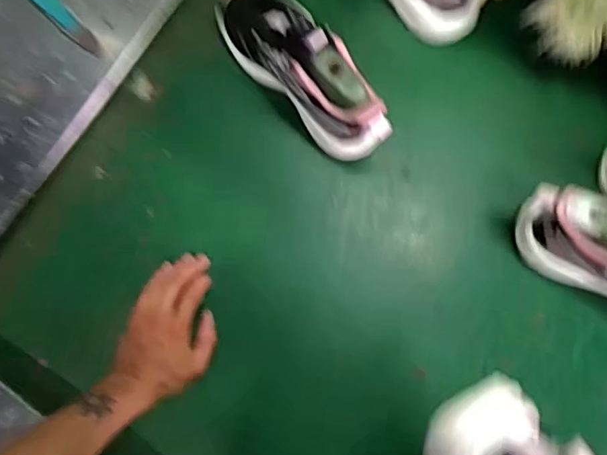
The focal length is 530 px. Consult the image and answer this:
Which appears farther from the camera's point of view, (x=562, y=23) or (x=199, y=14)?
(x=199, y=14)

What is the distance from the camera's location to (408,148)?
24.61 inches

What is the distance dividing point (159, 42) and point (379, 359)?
453 millimetres

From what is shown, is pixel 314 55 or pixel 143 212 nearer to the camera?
pixel 314 55

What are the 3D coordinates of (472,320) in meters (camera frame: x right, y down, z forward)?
(0.180, 0.099, 0.607)

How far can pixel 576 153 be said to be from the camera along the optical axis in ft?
2.053

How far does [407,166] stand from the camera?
0.621 m

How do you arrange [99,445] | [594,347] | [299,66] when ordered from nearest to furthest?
[99,445] < [299,66] < [594,347]

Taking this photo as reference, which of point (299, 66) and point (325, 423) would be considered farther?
point (325, 423)

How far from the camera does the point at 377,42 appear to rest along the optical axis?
26.14 inches

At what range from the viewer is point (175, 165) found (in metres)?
0.627

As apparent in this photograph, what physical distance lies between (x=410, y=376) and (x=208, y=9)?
1.602ft

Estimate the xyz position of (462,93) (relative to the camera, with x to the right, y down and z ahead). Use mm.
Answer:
(190, -164, 656)

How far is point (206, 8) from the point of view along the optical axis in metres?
0.624

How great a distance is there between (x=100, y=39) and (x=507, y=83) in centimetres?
49.5

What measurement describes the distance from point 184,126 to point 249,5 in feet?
0.538

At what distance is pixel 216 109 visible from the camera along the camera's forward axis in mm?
640

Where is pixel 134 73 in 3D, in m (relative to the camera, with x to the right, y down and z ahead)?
(-0.208, -0.189, 0.618)

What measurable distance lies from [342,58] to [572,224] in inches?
10.40

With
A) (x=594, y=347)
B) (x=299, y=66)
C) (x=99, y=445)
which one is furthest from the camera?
(x=594, y=347)

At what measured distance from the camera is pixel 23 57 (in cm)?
58.3

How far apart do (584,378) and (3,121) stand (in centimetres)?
68.9

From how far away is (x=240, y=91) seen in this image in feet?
2.099
